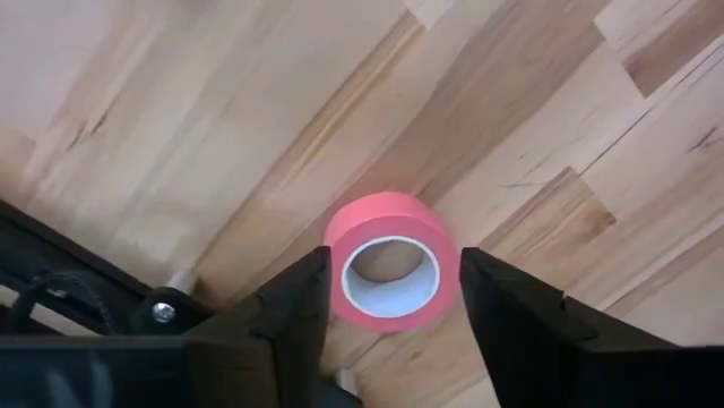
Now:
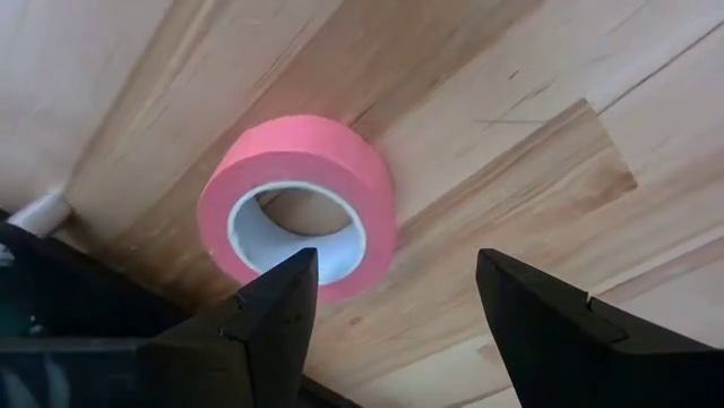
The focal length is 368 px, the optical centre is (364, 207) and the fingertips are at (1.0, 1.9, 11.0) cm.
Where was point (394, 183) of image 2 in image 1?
[451, 233]
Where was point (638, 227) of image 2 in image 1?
[623, 251]
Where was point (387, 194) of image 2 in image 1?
[449, 239]
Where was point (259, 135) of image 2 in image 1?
[356, 208]
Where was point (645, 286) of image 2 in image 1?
[638, 298]
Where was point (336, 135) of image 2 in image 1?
[409, 203]
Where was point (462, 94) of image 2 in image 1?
[490, 170]
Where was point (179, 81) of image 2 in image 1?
[300, 175]
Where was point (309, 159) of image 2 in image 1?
[394, 219]
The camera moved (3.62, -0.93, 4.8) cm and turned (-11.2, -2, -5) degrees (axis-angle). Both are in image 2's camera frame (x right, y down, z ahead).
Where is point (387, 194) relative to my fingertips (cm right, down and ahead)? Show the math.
In image 1: (449, 239)
Lens distortion: small
With the camera's turn undone = (449, 239) rotated by (11.2, 2, 5) degrees = (463, 175)
Parallax in x = 463 - 387 = 76 px
Pixels from centre = 463 - 364 = 99 px
Depth = (focal length * move right - pixels from centre * move ahead) / parallax = (368 * 3.62 - 99 * 4.8) / 76 = (1332.16 - 475.2) / 76 = 856.96 / 76 = 11.3 cm
Right of the camera = (x - centre x) * depth / focal length = (387 - 364) * 11.3 / 368 = 0.7 cm
Down from the camera = (y - centre y) * depth / focal length = (194 - 207) * 11.3 / 368 = -0.4 cm
From the fingertips = (right, down, depth) - fingertips = (0.7, -0.4, 11.3) - (1.0, 1.9, 11.0) = (-0.3, -2.3, 0.3) cm
Between the fingers? no
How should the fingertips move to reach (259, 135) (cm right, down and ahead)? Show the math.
In image 1: (356, 208)
Lens distortion: small
With the camera's turn undone = (356, 208) rotated by (11.2, 2, 5) degrees = (372, 135)
Parallax in x = 372 - 259 = 113 px
Pixels from centre = 372 - 364 = 8 px
Depth = (focal length * move right - pixels from centre * move ahead) / parallax = (368 * 3.62 - 8 * 4.8) / 113 = (1332.16 - 38.4) / 113 = 1293.76 / 113 = 11.4 cm
Right of the camera = (x - centre x) * depth / focal length = (259 - 364) * 11.4 / 368 = -3.3 cm
Down from the camera = (y - centre y) * depth / focal length = (135 - 207) * 11.4 / 368 = -2.2 cm
From the fingertips = (right, down, depth) - fingertips = (-3.3, -2.2, 11.4) - (1.0, 1.9, 11.0) = (-4.3, -4.1, 0.4) cm
Between the fingers? no
